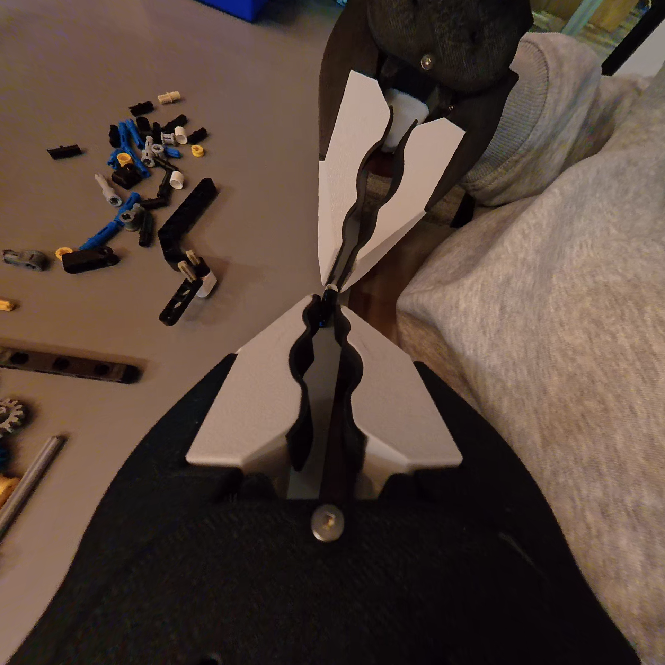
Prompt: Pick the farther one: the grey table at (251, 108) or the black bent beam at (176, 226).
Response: I'd go with the grey table.

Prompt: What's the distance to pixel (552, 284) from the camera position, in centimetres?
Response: Somewhere near 14 cm.

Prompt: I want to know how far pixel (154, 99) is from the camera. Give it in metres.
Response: 0.21 m.

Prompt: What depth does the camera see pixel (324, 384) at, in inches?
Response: It's about 6 in away.

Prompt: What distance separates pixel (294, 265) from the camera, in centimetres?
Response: I'd estimate 18 cm.

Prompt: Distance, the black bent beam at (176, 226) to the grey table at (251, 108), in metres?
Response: Close to 0.14 m.

